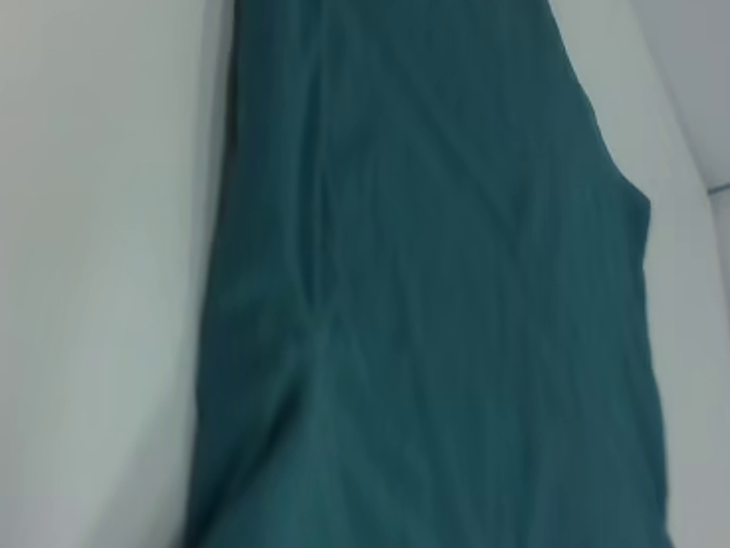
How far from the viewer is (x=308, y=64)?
1.250ft

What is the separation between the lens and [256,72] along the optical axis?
0.359 meters

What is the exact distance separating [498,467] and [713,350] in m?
0.636

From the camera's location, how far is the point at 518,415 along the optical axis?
1.708 ft

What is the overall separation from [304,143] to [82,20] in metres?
0.097

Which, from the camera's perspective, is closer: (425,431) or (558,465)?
(425,431)

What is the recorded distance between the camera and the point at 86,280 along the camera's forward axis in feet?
0.861

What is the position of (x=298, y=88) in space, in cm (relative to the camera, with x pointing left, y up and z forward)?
(2.0, 5.6, 36.9)

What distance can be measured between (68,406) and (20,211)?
0.137 feet

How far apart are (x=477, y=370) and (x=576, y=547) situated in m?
0.114

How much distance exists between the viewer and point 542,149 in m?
0.683

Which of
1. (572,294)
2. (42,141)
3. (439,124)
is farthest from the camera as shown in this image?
(572,294)

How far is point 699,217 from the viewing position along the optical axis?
118.8 centimetres

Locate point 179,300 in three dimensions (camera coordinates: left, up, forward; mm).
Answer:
(46, -7, 296)

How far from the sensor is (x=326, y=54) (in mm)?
393

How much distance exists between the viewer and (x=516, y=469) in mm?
501

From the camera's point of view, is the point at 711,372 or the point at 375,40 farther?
the point at 711,372
